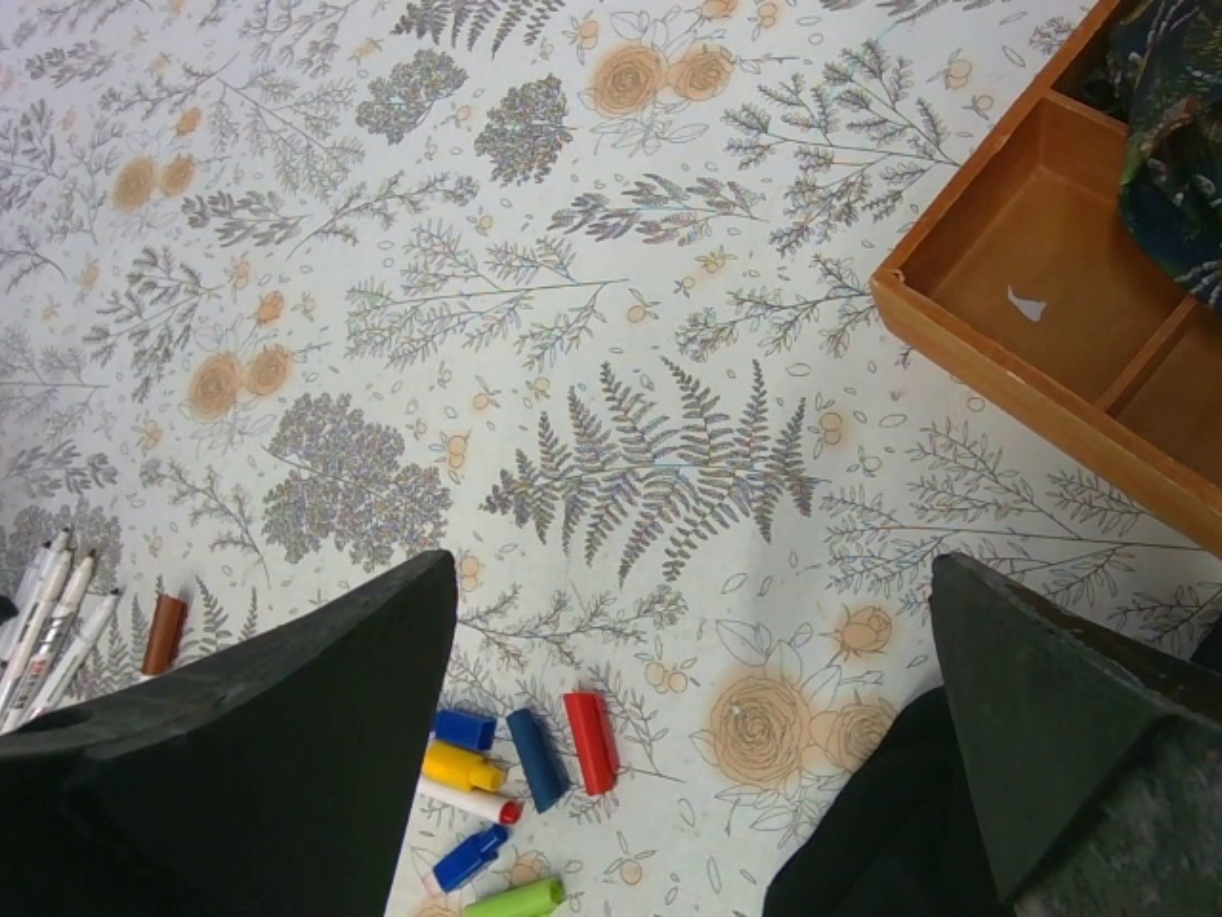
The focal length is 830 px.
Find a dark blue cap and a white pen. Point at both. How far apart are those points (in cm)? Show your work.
Dark blue cap: pixel (545, 772), depth ≈ 33.8 cm
White pen: pixel (90, 631), depth ≈ 45.8 cm
Offset in the image plane ≈ 27.9 cm
Depth offset = 45.8 − 33.8 = 12.0 cm
Straight-line distance = √(offset in the image plane² + depth offset²) = √(27.9² + 12.0²) = 30.4 cm
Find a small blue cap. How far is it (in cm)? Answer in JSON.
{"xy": [466, 730], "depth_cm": 35.2}
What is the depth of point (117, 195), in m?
0.542
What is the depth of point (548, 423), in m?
0.384
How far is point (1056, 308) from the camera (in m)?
0.309
